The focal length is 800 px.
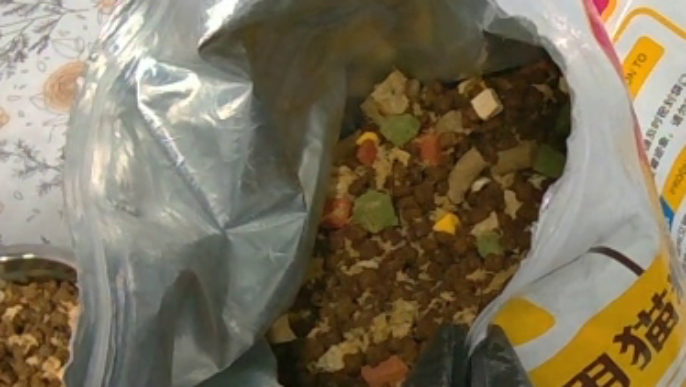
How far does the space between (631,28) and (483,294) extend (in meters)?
0.117

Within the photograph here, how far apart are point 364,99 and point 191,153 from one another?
0.107 m

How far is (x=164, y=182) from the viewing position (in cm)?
24.5

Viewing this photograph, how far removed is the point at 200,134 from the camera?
25.1 cm

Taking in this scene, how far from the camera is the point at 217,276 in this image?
249mm

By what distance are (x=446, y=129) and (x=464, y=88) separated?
0.062 feet

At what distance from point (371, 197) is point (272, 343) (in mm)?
69

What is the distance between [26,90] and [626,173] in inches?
19.26

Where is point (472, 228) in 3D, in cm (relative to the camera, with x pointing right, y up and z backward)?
(5.5, -1.5, -32.8)

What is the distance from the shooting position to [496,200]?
1.091 feet

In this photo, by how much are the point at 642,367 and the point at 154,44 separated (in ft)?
0.535

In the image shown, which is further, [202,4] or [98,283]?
[202,4]

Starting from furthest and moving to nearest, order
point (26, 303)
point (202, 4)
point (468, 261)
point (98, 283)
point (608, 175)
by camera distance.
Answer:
point (26, 303) > point (468, 261) > point (202, 4) > point (98, 283) > point (608, 175)

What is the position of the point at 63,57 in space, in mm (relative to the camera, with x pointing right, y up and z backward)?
(-183, 89, -573)

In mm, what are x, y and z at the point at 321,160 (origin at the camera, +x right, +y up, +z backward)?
(-6, 12, -299)

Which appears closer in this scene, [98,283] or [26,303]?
[98,283]

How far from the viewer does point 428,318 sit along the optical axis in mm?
282

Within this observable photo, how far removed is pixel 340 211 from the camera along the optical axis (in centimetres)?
31.9

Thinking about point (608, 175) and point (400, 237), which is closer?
point (608, 175)

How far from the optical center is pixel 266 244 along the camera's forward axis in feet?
0.880

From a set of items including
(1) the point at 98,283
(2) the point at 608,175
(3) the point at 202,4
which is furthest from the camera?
(3) the point at 202,4

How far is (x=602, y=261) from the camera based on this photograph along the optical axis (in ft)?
0.498

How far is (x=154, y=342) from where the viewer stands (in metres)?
0.217
